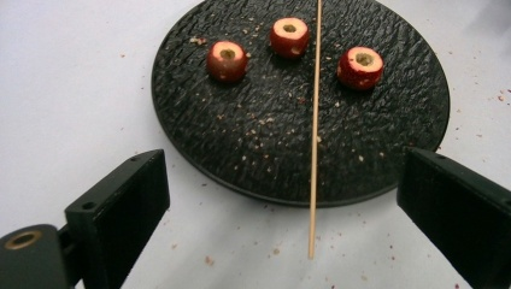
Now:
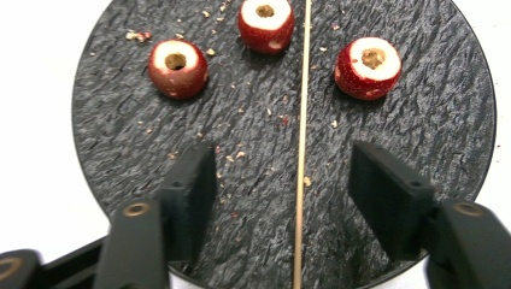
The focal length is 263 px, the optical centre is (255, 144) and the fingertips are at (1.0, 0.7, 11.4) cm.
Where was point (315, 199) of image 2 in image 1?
[324, 151]
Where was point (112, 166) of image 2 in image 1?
[178, 118]
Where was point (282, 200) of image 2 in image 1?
[300, 150]
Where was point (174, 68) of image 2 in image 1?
[226, 58]
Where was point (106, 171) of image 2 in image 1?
[174, 120]
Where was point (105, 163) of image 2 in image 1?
[173, 115]
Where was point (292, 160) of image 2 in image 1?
[307, 126]
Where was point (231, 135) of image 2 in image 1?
[263, 108]
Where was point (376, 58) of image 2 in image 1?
[366, 61]
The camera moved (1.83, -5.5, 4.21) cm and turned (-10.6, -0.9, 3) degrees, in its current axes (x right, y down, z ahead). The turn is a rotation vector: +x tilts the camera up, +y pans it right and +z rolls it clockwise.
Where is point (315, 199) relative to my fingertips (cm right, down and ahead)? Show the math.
Same point in image 1: (324, 151)
Lens distortion: small
With the camera's turn undone = (324, 151) rotated by (10.6, 0.9, -3) degrees = (328, 98)
Shift in y = 98 - 199 = -101 px
Pixels from centre = 98 - 144 = -46 px
Depth = (focal length × move down - pixels from centre × move ahead) / shift = (263 × (-5.5) - (-46) × 4.21) / (-101) = (-1446.5 - (-193.66)) / (-101) = -1252.84 / (-101) = 12.4 cm
Right of the camera = (x - centre x) × depth / focal length = (315 - 255) × 12.4 / 263 = 2.8 cm
Down from the camera = (y - centre y) × depth / focal length = (199 - 144) × 12.4 / 263 = 2.6 cm
From the fingertips = (right, down, depth) - fingertips = (2.8, 2.6, 12.4) - (1.0, 0.7, 11.4) = (1.8, 1.9, 1.0) cm
Is that point where the fingertips would close? no
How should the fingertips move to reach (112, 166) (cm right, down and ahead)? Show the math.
Same point in image 1: (178, 118)
Lens distortion: small
With the camera's turn undone = (178, 118) rotated by (10.6, 0.9, -3) degrees = (177, 72)
Shift in y = 72 - 166 = -94 px
Pixels from centre = 72 - 144 = -72 px
Depth = (focal length × move down - pixels from centre × move ahead) / shift = (263 × (-5.5) - (-72) × 4.21) / (-94) = (-1446.5 - (-303.12)) / (-94) = -1143.38 / (-94) = 12.2 cm
Right of the camera = (x - centre x) × depth / focal length = (112 - 255) × 12.2 / 263 = -6.6 cm
Down from the camera = (y - centre y) × depth / focal length = (166 - 144) × 12.2 / 263 = 1.0 cm
From the fingertips = (right, down, depth) - fingertips = (-6.6, 1.0, 12.2) - (1.0, 0.7, 11.4) = (-7.6, 0.3, 0.8) cm
Is that point where the fingertips would close? no
